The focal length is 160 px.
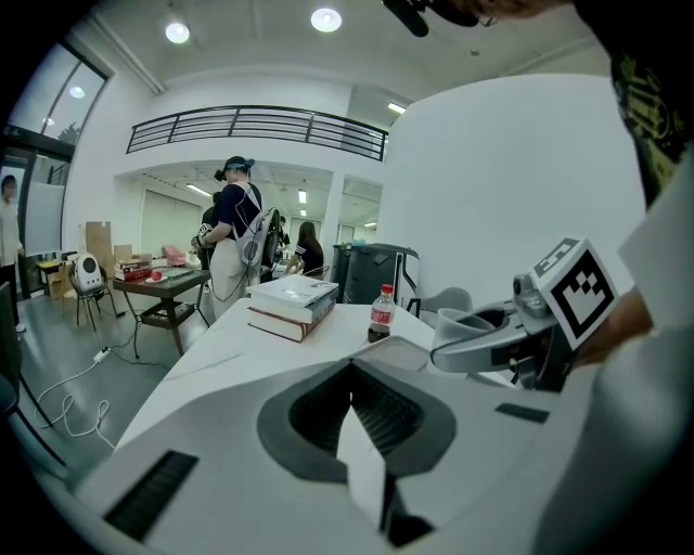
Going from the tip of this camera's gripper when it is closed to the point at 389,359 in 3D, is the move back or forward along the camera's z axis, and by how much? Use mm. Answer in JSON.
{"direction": "forward", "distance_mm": 214}

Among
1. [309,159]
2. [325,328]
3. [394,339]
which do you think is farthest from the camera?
[309,159]

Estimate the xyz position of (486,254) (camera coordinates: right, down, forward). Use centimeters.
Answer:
(105.1, -19.6, 102.9)

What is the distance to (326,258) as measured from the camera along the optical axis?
9.460ft

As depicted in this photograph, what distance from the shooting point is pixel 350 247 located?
159.7cm

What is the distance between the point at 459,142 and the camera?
118.3cm

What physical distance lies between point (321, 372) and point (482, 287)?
1.41 m

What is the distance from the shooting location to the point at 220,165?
2381 millimetres

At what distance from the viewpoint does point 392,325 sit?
1.771ft

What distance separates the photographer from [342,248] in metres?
2.04

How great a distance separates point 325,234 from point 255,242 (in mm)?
1963

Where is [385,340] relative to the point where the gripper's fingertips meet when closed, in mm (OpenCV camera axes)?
(84, 100, 280)

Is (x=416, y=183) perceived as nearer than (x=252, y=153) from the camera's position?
Yes

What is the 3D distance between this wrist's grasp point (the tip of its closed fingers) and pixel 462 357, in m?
0.10

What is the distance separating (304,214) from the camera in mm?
4954

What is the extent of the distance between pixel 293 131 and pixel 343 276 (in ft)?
9.75

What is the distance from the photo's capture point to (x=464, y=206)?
3.988ft

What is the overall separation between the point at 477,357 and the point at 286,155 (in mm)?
3427

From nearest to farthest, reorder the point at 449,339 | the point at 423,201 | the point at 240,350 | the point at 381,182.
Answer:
the point at 449,339
the point at 240,350
the point at 423,201
the point at 381,182

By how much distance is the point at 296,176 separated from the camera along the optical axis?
322.4cm

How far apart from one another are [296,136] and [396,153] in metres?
1.92

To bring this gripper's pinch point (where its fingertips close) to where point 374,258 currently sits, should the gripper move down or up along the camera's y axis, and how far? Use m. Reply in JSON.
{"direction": "up", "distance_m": 0.242}

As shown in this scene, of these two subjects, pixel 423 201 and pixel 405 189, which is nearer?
pixel 423 201

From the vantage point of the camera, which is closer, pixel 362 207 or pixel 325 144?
pixel 325 144

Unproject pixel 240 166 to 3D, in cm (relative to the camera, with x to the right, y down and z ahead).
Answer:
(-76.1, -79.9, 89.0)

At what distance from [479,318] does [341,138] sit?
3.77 m

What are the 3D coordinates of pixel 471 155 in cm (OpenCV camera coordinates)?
(113.0, -115.0, 108.2)
